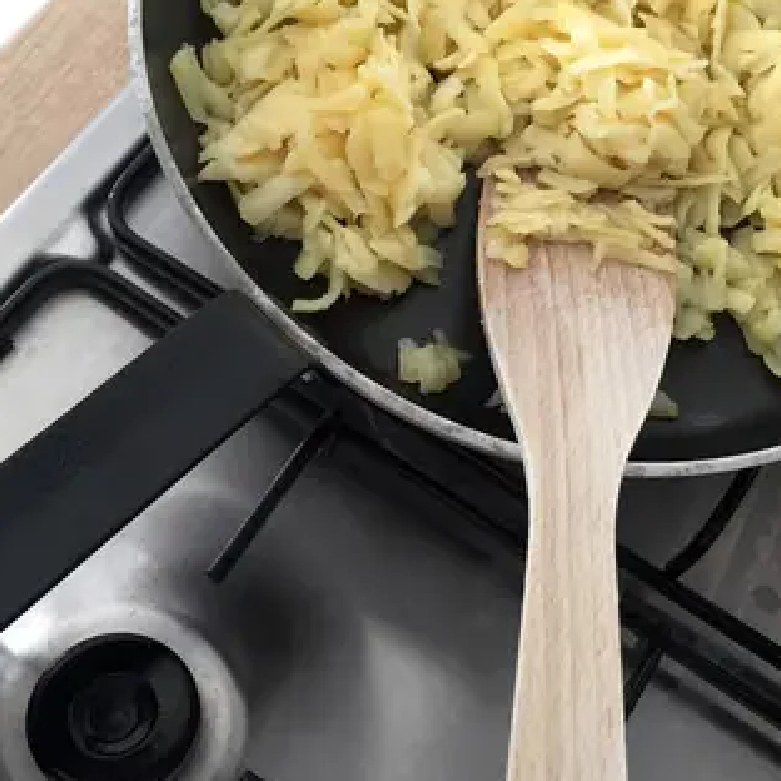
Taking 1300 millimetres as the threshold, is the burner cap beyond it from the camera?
No
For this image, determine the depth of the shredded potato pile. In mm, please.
Roughly 725 millimetres
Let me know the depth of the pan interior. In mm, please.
Roughly 727 millimetres
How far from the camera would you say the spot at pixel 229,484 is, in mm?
Roughly 694 millimetres
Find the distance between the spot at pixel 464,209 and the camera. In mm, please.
Roughly 724 millimetres
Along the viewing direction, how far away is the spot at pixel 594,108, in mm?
Roughly 711 millimetres
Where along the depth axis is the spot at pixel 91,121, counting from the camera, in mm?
Roughly 713 millimetres
